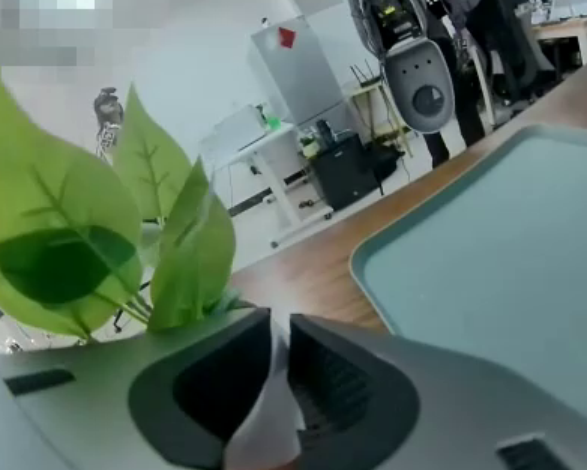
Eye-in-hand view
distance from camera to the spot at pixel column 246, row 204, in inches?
The camera is 107.9 in from the spot at pixel column 246, row 204.
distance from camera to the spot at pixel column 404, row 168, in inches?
The camera is 69.4 in from the spot at pixel column 404, row 168.
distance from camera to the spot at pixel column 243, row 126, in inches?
The camera is 55.6 in from the spot at pixel column 243, row 126.
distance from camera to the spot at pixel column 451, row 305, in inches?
The camera is 6.4 in from the spot at pixel column 451, row 305.
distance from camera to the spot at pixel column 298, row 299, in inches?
The camera is 10.3 in from the spot at pixel column 298, row 299.
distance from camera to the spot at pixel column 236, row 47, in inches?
The camera is 70.1 in from the spot at pixel column 236, row 47.
